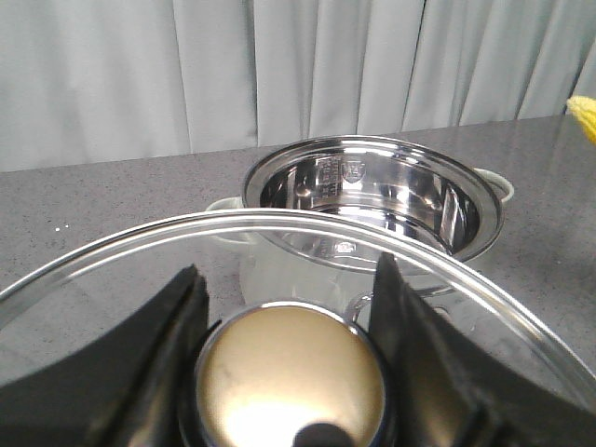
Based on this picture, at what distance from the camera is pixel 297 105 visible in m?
0.79

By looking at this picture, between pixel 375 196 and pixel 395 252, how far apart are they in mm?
343

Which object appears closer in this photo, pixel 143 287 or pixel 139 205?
pixel 143 287

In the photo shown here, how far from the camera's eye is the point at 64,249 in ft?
1.83

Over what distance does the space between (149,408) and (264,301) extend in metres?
0.04

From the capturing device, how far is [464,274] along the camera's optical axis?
181 millimetres

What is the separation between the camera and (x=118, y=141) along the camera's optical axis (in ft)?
2.42

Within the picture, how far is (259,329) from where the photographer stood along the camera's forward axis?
0.336ft

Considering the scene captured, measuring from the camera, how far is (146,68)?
685mm

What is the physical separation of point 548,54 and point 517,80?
0.232 feet

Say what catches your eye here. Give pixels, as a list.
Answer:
- glass lid (113,256)

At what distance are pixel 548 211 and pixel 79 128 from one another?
2.314 feet

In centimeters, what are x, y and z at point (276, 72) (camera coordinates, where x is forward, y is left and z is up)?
(73.6, 3.7, 21.0)

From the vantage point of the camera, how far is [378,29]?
2.475 ft

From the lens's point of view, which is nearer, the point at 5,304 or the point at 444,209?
the point at 5,304

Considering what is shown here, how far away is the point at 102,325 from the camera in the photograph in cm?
45.4

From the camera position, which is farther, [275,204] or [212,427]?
[275,204]

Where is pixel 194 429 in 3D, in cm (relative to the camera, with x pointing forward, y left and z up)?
(8.9, 2.0, -4.4)
